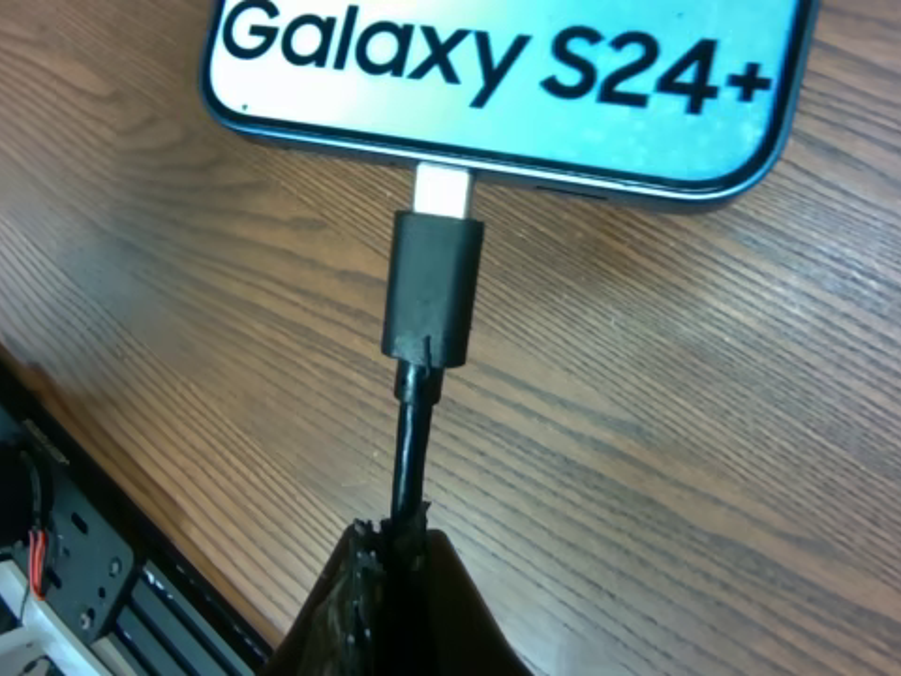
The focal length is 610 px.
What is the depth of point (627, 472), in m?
0.25
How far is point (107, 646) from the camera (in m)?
0.35
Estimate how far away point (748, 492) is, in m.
0.23
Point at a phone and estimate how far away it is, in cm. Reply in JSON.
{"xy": [597, 96], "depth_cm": 7.0}
